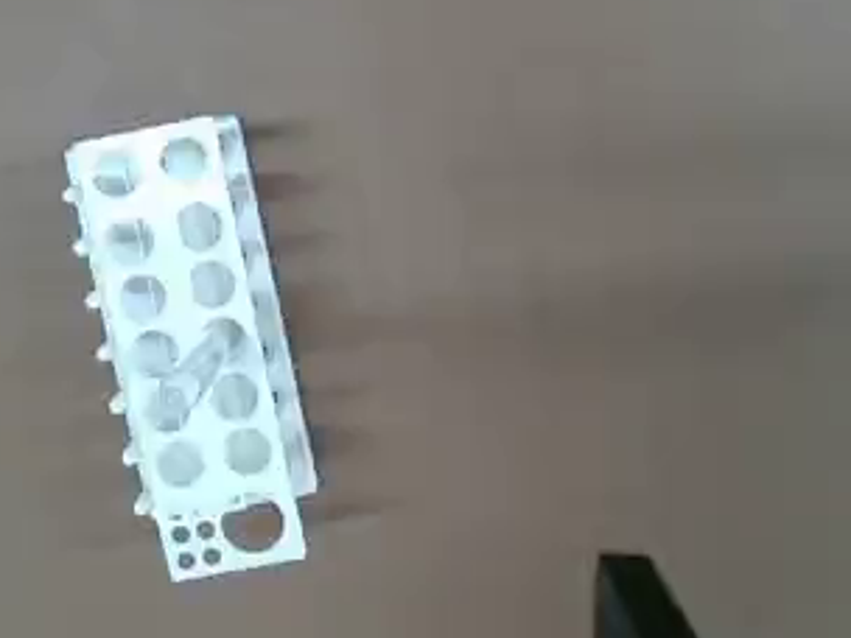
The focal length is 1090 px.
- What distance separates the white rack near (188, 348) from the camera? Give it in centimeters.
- around 53.0 cm
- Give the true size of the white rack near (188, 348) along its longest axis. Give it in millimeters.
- around 225 mm
